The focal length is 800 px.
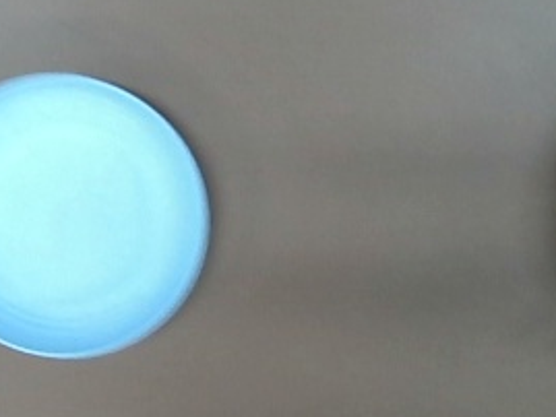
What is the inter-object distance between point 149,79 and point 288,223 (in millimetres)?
144

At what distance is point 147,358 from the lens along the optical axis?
1.937ft

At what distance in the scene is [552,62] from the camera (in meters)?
0.593

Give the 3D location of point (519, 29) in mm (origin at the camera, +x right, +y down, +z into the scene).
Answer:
(167, -125, 585)

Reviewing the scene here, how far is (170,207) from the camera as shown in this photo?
0.560 meters

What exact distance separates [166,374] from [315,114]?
0.221 metres

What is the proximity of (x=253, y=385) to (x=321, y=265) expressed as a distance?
104mm

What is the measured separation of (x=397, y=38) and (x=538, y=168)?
141 millimetres

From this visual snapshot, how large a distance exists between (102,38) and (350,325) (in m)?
0.276

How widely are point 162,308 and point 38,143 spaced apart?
0.146 meters

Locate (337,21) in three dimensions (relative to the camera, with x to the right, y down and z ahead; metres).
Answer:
(0.040, -0.130, 0.568)

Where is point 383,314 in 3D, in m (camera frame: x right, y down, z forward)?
(0.076, 0.079, 0.608)

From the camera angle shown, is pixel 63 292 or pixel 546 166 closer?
pixel 63 292

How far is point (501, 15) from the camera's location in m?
0.582

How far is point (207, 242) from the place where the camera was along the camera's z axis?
0.581 metres

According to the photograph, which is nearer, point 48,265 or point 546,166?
point 48,265

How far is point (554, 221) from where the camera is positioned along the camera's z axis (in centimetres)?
61.3

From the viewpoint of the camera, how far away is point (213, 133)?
0.569 metres

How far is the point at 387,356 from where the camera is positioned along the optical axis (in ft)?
2.014

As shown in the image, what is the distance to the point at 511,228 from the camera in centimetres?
60.9
